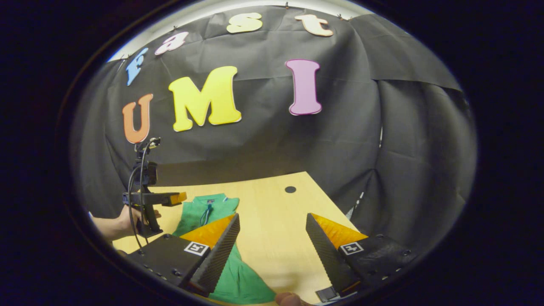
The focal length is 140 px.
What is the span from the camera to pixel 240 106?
0.539 m

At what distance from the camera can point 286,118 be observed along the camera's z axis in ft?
1.938

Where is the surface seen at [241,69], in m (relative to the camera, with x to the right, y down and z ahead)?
(-0.141, -0.441, 0.478)

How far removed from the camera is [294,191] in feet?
1.948

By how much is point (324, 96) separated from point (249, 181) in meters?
0.619

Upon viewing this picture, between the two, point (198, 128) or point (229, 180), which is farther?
point (229, 180)

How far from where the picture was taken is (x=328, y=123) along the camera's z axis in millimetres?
631

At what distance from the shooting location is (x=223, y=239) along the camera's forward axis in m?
0.087

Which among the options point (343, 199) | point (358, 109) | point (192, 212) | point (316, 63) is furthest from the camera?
point (343, 199)

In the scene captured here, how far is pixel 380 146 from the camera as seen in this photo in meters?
0.613

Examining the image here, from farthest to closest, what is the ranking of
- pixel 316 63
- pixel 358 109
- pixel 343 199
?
pixel 343 199, pixel 358 109, pixel 316 63

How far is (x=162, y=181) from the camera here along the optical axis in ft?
1.982

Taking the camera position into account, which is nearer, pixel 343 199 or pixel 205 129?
pixel 205 129

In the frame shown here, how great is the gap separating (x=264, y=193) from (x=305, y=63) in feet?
2.364

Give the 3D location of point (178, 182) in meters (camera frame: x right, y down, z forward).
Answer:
(-0.541, 0.165, 0.636)

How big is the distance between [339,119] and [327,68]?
319mm

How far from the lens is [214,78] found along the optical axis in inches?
18.56

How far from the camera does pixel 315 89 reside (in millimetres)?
548

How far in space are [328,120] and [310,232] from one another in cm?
63.1

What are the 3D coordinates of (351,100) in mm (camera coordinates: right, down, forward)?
(415, -336, 574)

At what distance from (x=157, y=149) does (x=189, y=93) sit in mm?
375

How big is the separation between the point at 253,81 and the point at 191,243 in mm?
624

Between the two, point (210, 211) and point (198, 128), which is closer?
point (210, 211)
